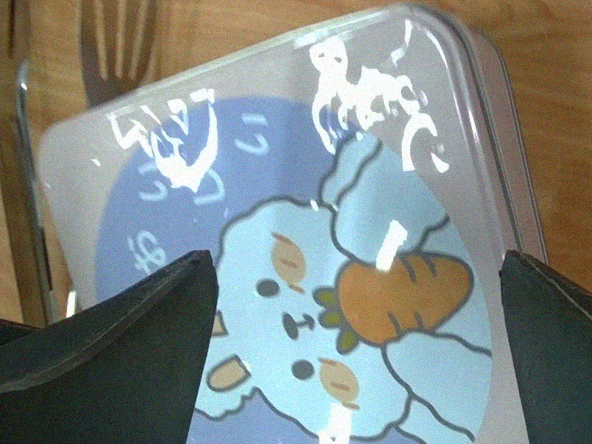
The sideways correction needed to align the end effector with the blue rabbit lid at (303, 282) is two centimetres left.
